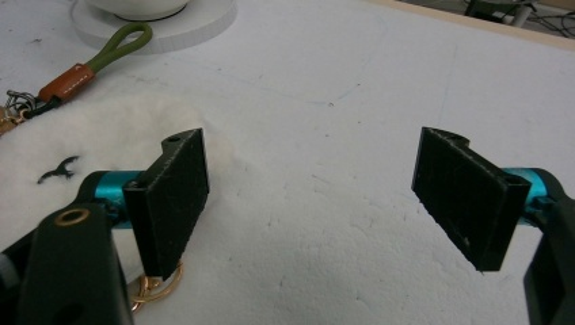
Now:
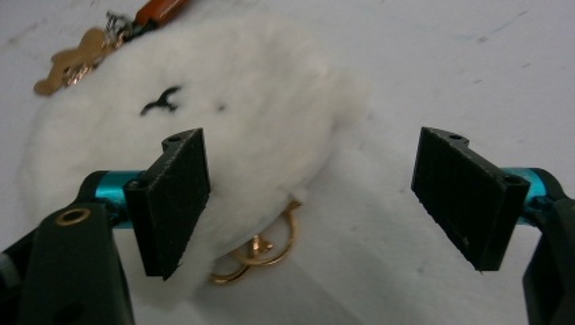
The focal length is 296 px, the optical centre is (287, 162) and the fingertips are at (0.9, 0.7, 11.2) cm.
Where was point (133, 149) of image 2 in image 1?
[27, 215]
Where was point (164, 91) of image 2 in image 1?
[62, 161]
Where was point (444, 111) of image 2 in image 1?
[302, 160]
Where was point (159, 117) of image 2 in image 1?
[56, 183]
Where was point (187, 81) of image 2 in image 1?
[85, 152]
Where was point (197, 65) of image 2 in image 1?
[94, 137]
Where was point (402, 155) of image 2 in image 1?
[270, 195]
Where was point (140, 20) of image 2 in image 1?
[43, 97]
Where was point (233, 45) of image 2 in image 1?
[128, 119]
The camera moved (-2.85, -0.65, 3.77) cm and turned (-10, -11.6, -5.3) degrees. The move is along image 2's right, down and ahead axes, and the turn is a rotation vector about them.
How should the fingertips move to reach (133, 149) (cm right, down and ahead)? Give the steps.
Same point in image 1: (27, 215)
Lens distortion: small, but the parallax is too slight for a reliable depth
Depth ≈ 13.9 cm
Right of the camera = (x − centre x) × depth ÷ focal length = (133 − 287) × 13.9 ÷ 296 = -7.2 cm
Down from the camera = (y − centre y) × depth ÷ focal length = (149 − 162) × 13.9 ÷ 296 = -0.6 cm
Offset = (right, down, depth) − fingertips = (-7.2, -0.6, 13.9) − (0.9, 0.7, 11.2) = (-8.1, -1.3, 2.7) cm
Is that point where the fingertips would close? no
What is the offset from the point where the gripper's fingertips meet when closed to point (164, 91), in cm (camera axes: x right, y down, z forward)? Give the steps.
Same point in image 1: (62, 161)
Lens distortion: small, but the parallax is too slight for a reliable depth
Depth ≈ 15.7 cm
Right of the camera = (x − centre x) × depth ÷ focal length = (164 − 287) × 15.7 ÷ 296 = -6.5 cm
Down from the camera = (y − centre y) × depth ÷ focal length = (91 − 162) × 15.7 ÷ 296 = -3.8 cm
Offset = (right, down, depth) − fingertips = (-6.5, -3.8, 15.7) − (0.9, 0.7, 11.2) = (-7.4, -4.5, 4.5) cm
Is that point where the fingertips would close? no
